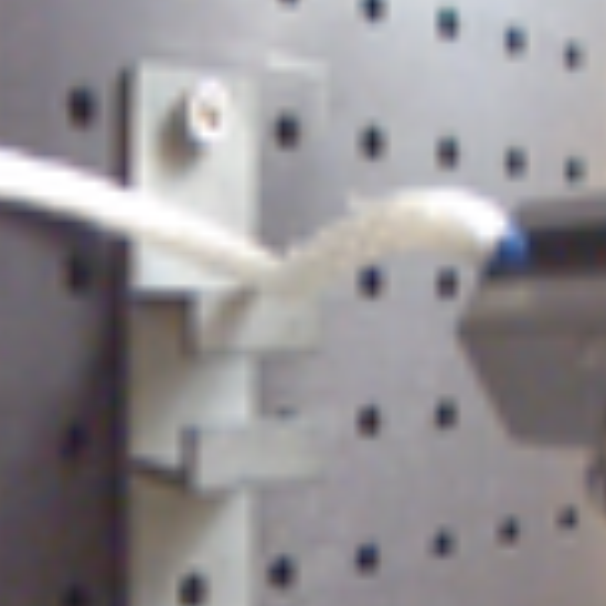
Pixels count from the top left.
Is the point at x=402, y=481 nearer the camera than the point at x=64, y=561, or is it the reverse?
point at x=64, y=561
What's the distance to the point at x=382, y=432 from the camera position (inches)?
9.9
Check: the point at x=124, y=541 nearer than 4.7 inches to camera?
No.
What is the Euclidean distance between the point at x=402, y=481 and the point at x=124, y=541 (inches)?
3.0
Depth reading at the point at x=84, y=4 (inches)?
8.0
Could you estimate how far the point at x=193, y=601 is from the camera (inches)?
8.7
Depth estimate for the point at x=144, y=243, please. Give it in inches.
8.2
